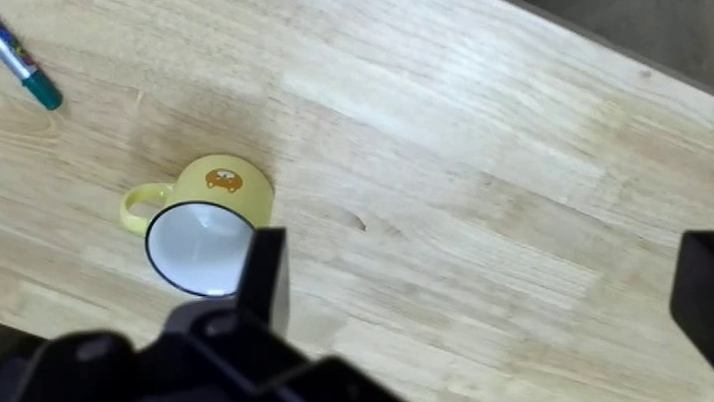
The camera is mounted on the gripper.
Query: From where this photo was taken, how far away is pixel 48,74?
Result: It's about 58.4 cm away.
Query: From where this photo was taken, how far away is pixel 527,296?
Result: It's about 69.0 cm away.
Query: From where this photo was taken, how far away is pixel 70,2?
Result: It's about 54.9 cm away.
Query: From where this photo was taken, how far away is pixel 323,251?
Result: It's about 67.3 cm away.
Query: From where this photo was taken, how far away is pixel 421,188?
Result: It's about 62.9 cm away.
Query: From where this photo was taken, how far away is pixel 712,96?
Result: It's about 56.9 cm away.
